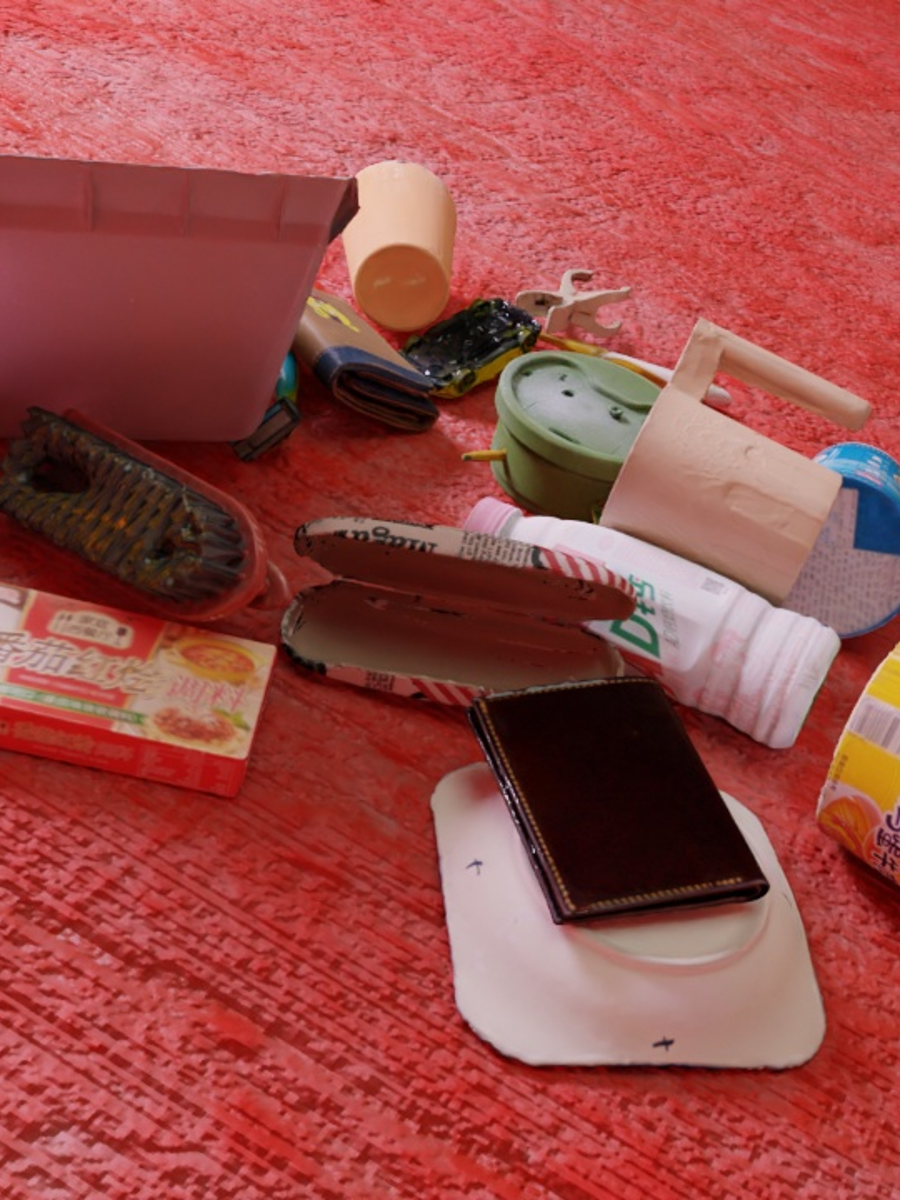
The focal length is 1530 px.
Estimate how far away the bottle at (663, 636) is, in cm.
77.5
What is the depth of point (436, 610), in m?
0.674
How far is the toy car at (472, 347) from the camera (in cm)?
95.9
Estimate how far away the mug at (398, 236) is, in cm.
97.0
